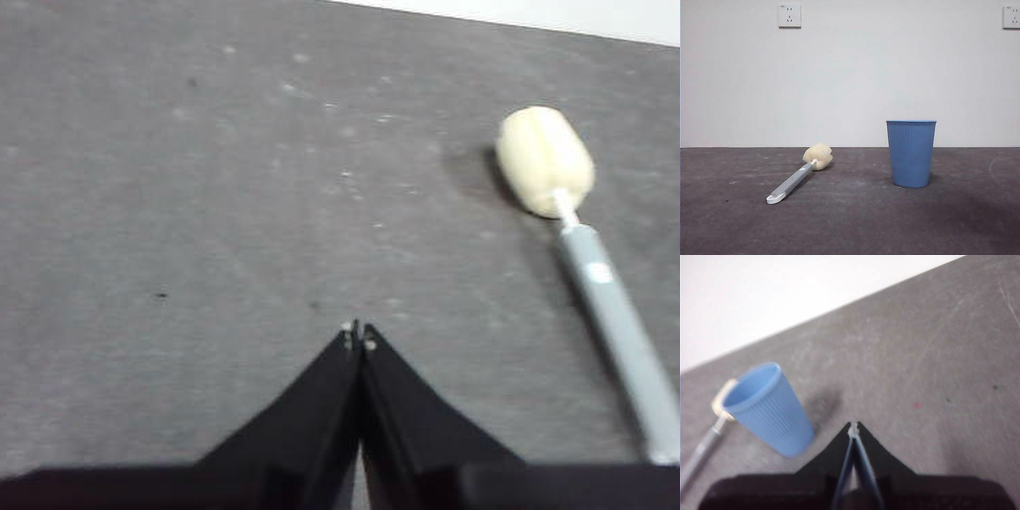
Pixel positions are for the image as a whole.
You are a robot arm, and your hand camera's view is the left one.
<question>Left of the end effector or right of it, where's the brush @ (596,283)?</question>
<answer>right</answer>
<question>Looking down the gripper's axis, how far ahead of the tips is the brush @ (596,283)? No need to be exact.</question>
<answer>approx. 0.20 meters</answer>
